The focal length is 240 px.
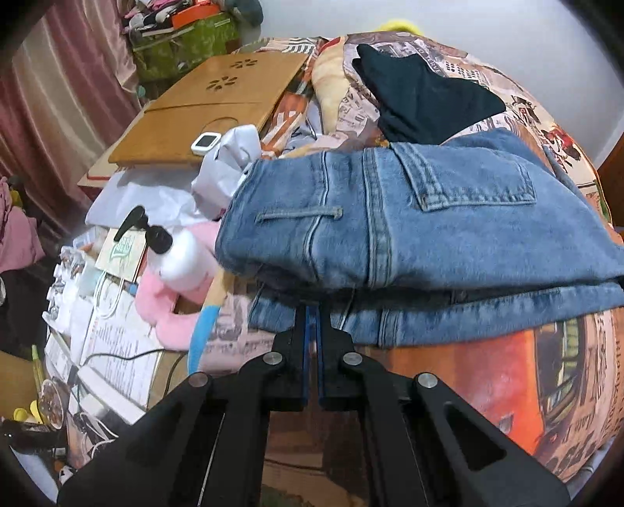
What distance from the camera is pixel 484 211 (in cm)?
12.1

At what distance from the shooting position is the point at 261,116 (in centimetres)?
35.5

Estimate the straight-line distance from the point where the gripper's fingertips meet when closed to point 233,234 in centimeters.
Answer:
6.6

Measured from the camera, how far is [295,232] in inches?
5.04

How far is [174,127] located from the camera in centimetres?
34.8

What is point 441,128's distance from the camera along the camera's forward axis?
28.6 cm

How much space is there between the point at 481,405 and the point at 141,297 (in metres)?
0.377

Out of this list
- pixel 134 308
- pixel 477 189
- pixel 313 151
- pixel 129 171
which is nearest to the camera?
pixel 477 189

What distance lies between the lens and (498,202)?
123mm

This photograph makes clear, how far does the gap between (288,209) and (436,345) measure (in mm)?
117

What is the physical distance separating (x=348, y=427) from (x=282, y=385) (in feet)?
0.192

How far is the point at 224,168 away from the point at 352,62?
39.1 centimetres

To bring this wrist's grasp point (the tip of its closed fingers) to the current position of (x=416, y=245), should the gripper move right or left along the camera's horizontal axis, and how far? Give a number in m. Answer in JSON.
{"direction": "right", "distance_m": 0.053}

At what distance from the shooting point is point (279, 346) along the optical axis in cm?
8.6

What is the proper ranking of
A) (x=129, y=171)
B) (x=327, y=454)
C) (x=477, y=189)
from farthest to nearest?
(x=129, y=171) → (x=477, y=189) → (x=327, y=454)

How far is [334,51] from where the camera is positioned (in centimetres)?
46.9

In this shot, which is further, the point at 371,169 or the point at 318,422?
the point at 371,169

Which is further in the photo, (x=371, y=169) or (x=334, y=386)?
(x=371, y=169)

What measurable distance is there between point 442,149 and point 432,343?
0.151m

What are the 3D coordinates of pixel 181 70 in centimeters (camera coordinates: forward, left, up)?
(89.6, 73.2, 101.4)

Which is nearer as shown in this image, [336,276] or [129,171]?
[336,276]

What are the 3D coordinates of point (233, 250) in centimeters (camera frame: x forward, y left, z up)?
(13.4, 4.5, 0.0)

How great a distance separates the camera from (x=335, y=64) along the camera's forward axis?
41.9 centimetres

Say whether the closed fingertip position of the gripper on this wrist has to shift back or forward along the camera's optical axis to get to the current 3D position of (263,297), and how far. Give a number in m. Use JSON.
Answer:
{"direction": "forward", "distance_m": 0.034}

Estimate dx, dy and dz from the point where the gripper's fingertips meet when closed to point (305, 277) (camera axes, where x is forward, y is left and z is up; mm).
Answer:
(-7, 3, 22)

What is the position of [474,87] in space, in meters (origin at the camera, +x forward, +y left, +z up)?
(0.284, -0.297, 0.302)
